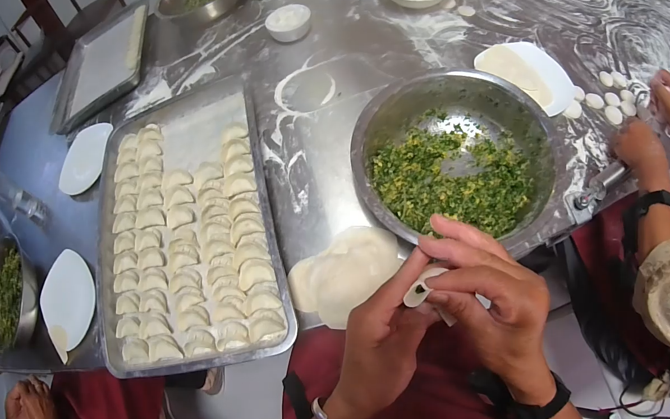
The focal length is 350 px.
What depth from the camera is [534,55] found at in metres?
0.53

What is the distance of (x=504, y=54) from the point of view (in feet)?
1.79

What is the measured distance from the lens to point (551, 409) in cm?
22.7

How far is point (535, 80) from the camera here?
1.689ft

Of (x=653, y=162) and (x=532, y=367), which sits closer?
(x=532, y=367)

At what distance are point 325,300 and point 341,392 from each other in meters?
0.20

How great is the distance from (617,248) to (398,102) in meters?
0.47

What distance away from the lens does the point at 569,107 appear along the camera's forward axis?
1.615ft

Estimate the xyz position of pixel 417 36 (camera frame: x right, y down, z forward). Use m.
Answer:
(0.163, -0.354, 0.627)

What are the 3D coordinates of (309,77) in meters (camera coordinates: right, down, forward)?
(-0.052, -0.249, 0.625)

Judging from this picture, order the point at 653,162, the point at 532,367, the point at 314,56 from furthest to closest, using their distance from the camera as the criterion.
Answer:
the point at 314,56, the point at 653,162, the point at 532,367

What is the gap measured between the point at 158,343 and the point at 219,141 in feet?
1.16

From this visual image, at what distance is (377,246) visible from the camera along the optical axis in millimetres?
457

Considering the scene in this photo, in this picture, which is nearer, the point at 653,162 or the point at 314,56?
the point at 653,162

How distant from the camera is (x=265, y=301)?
0.45 m

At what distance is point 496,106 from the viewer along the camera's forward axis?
472mm

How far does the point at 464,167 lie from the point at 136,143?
24.27 inches

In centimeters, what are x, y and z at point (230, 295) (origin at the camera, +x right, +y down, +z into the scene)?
(-14.9, 12.2, 46.2)

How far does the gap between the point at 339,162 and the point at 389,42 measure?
11.62 inches

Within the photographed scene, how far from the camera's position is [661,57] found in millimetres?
520

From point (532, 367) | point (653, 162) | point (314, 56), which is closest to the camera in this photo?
point (532, 367)

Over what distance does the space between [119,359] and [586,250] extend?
2.653 ft
